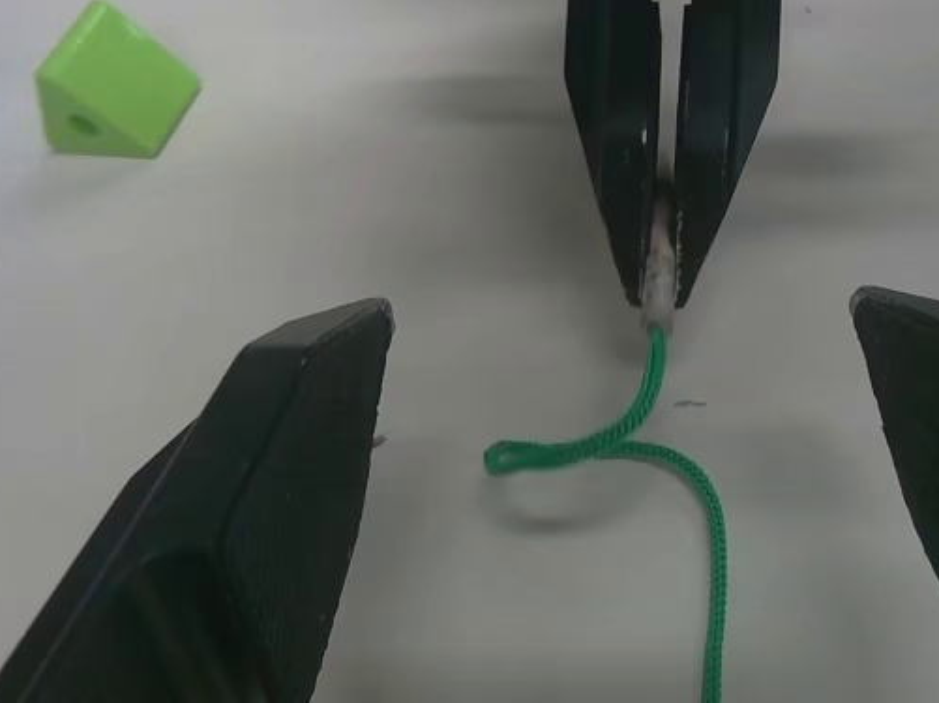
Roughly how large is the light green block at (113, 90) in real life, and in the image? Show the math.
True size ~ 3.9 cm
Opposite edges: (65, 153), (152, 40)
Size in pixels = sqrt((152 - 65)**2 + (153 - 40)**2) = 143 px
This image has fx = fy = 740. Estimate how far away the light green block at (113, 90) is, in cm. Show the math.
Depth = focal length * true size / size in pixels = 740 * 3.9 / 143 = 20.2 cm
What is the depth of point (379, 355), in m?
0.098
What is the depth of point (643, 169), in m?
0.121
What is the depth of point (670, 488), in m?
0.132
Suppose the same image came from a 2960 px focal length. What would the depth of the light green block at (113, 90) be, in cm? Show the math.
Depth = focal length * true size / size in pixels = 2960 * 3.9 / 143 = 80.7 cm
